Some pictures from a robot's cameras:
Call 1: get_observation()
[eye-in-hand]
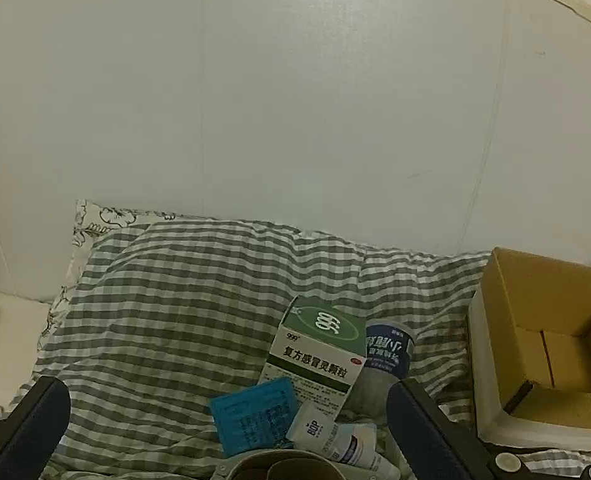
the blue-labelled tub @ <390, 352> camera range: 35.3 cm
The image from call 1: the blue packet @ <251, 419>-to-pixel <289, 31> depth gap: 13.7 cm
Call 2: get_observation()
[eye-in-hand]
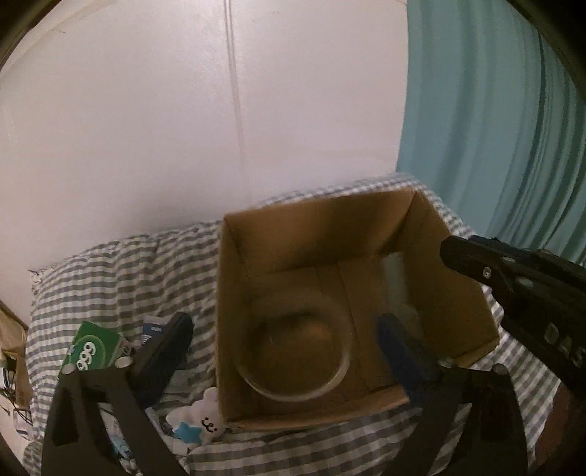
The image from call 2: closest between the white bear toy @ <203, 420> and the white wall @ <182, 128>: the white bear toy
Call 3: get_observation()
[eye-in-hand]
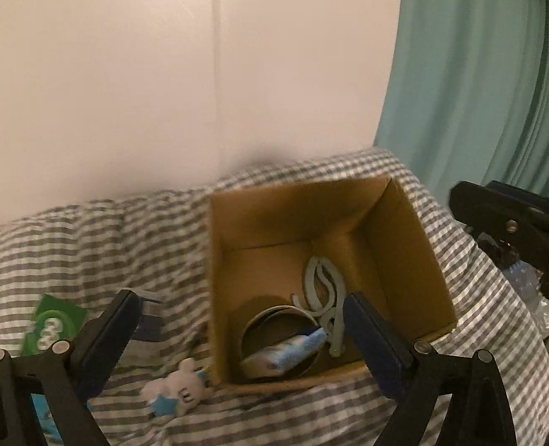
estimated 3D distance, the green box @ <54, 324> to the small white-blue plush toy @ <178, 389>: 14.7 cm
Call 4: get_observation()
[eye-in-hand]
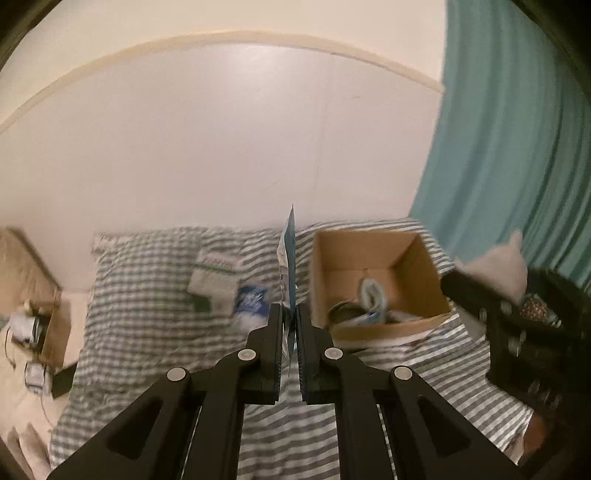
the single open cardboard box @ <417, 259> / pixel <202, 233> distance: 45.5 cm
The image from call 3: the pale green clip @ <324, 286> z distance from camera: 30.6 cm
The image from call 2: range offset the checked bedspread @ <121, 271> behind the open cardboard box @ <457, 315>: 11.1 cm
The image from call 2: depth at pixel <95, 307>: 23.3 cm
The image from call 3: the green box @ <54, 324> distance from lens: 17.8 cm
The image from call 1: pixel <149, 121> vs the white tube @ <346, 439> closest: the white tube @ <346, 439>
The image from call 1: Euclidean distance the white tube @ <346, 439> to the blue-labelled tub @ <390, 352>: 11.1 cm
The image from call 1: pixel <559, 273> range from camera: 37.3 cm
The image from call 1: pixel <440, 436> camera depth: 8.1 cm
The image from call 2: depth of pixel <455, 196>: 64.6 cm
